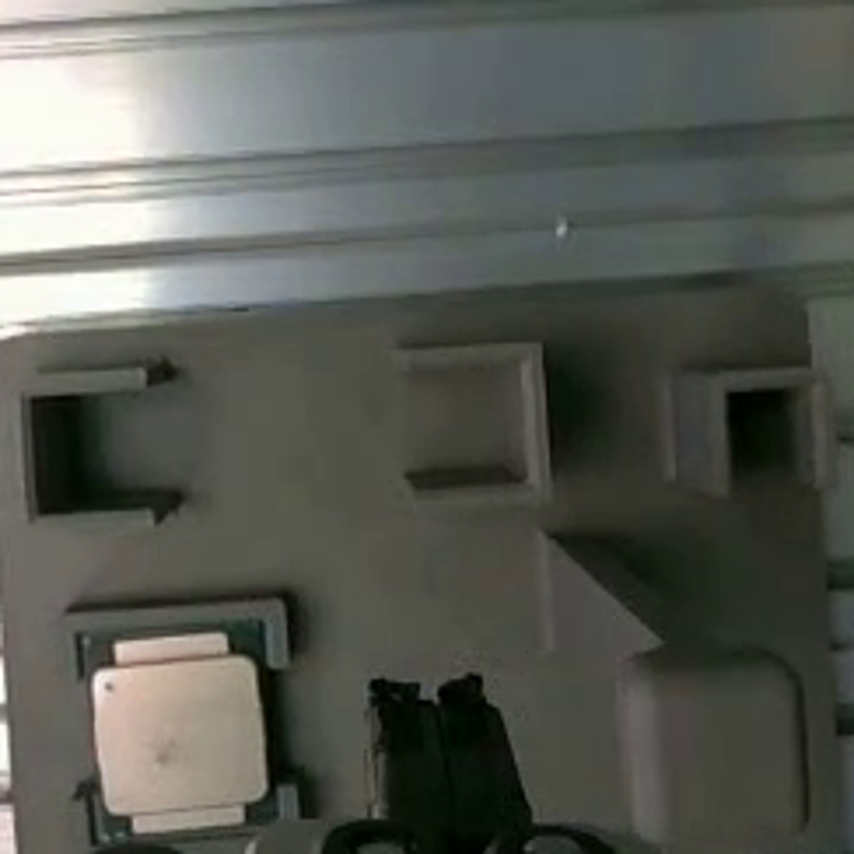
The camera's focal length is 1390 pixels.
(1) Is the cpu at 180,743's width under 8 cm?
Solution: Yes.
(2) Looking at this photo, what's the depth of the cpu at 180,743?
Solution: It's about 0.35 m away.
